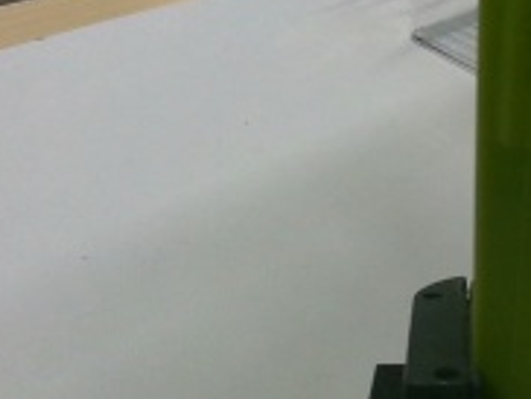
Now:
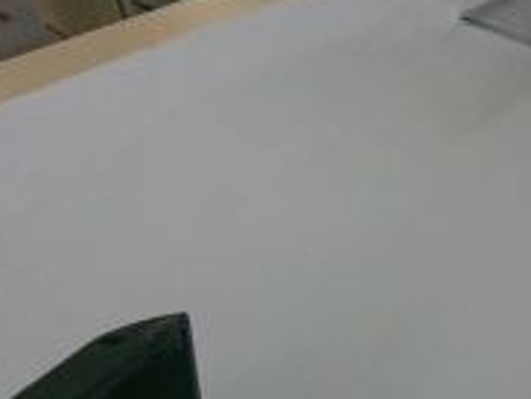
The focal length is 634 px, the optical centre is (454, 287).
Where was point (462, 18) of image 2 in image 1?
[413, 37]
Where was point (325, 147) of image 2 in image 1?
[206, 193]
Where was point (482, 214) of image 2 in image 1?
[378, 304]
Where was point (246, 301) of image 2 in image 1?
out of view
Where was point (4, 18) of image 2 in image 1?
out of view
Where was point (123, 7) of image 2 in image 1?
out of view
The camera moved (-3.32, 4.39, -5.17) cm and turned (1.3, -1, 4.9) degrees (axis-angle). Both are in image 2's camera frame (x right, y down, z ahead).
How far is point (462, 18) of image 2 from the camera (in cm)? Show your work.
Same point in image 1: (413, 37)
Lens distortion: small
With the camera's turn undone = (413, 37) rotated by (-1.3, 1, -4.9) degrees = (404, 58)
Shift in x = 404 - 462 = -58 px
Pixels from centre = 404 - 454 = -50 px
Depth = (focal length · move right - pixels from centre · move ahead) / shift = (634 · (-3.32) - (-50) · (-5.17)) / (-58) = (-2104.88 - 258.5) / (-58) = -2363.38 / (-58) = 40.7 cm
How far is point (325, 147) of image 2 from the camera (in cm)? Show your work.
Same point in image 1: (206, 193)
Lens distortion: small
With the camera's turn undone = (206, 193) rotated by (-1.3, 1, -4.9) degrees = (213, 229)
Shift in x = 213 - 325 = -112 px
Pixels from centre = 213 - 454 = -241 px
Depth = (focal length · move right - pixels from centre · move ahead) / shift = (634 · (-3.32) - (-241) · (-5.17)) / (-112) = (-2104.88 - 1245.97) / (-112) = -3350.85 / (-112) = 29.9 cm
